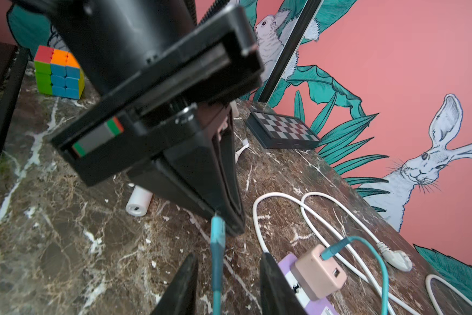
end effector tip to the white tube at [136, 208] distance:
0.175 m
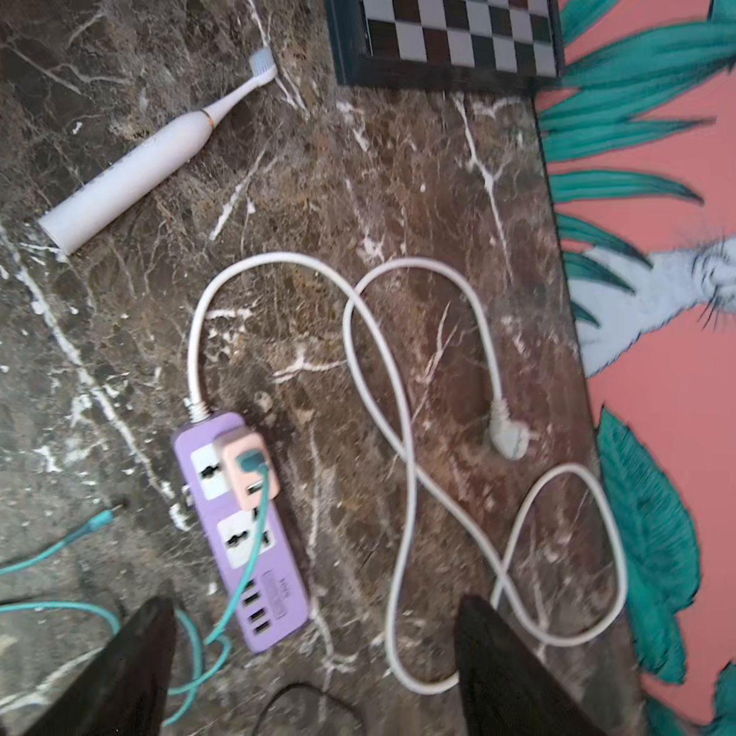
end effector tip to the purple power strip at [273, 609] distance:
0.229 m
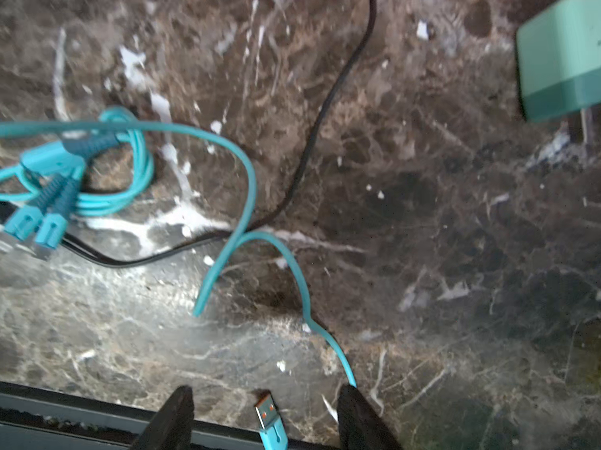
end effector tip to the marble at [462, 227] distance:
0.143 m
